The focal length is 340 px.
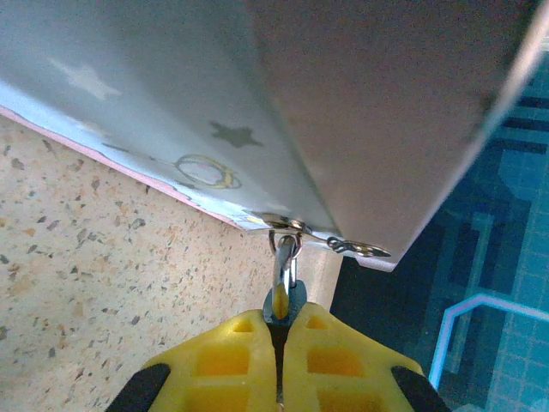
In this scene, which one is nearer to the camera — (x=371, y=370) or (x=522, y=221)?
(x=371, y=370)

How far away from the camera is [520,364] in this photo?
570 millimetres

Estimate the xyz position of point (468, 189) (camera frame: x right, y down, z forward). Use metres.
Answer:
(0.375, -0.031, 0.640)

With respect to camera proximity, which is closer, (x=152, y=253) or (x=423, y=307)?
(x=152, y=253)

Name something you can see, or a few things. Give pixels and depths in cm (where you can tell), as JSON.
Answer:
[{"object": "padlock", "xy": [285, 261], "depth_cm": 9.1}, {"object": "tin", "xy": [129, 86]}, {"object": "hasp", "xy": [287, 227], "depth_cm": 9.8}]

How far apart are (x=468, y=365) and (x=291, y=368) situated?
687 millimetres

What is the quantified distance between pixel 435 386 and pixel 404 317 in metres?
0.130

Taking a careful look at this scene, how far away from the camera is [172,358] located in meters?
0.065

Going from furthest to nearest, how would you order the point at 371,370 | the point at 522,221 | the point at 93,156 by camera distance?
the point at 522,221 → the point at 93,156 → the point at 371,370

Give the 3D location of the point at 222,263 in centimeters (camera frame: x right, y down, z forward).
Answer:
(-2.7, 3.0, 17.2)

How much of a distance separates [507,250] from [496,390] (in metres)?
0.246

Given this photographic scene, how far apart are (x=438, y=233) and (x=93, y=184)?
2.196 ft

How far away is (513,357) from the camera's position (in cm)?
57.5

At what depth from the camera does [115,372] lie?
115mm

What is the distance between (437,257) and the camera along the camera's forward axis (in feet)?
2.098

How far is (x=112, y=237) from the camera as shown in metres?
0.100

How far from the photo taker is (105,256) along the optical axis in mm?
99

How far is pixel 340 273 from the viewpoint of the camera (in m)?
0.693
